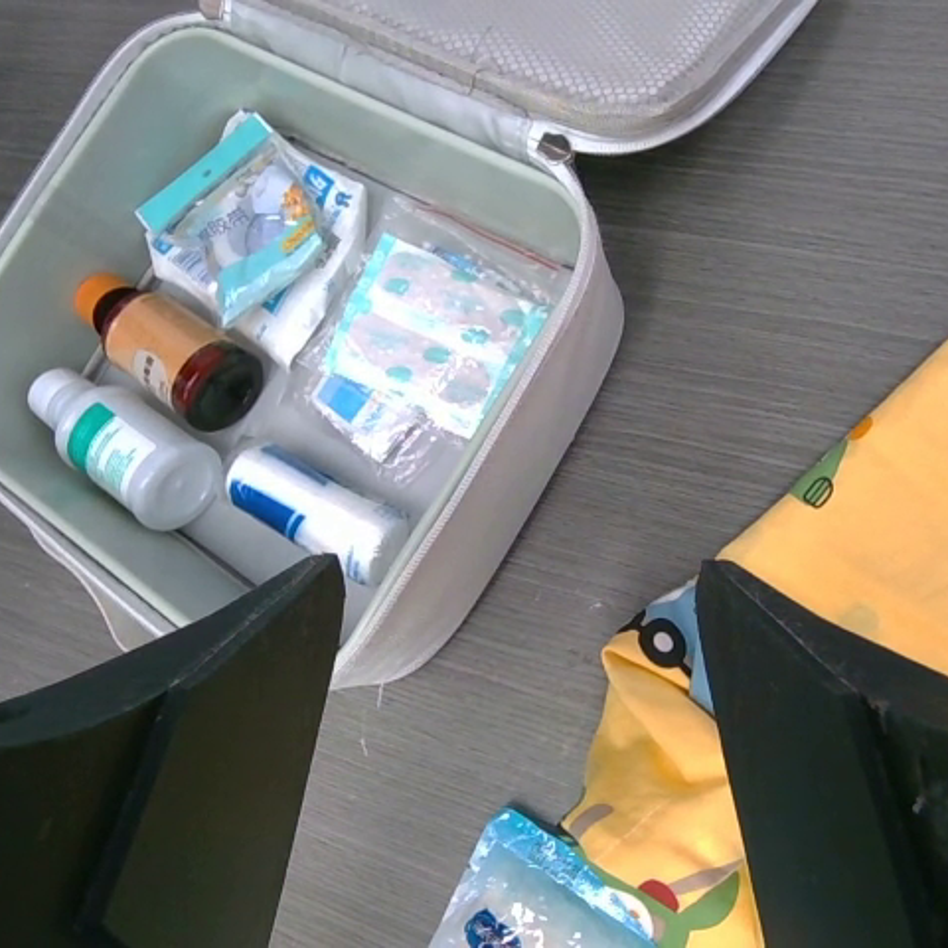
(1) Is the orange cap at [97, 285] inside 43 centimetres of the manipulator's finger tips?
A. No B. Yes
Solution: B. Yes
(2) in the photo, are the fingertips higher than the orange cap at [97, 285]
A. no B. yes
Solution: A. no
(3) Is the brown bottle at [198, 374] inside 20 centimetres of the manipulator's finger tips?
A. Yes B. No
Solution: B. No
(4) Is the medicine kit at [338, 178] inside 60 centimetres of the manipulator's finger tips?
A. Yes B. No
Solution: A. Yes
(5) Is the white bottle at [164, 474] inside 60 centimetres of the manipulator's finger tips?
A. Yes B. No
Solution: A. Yes
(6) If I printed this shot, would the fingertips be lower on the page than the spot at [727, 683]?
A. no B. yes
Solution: A. no
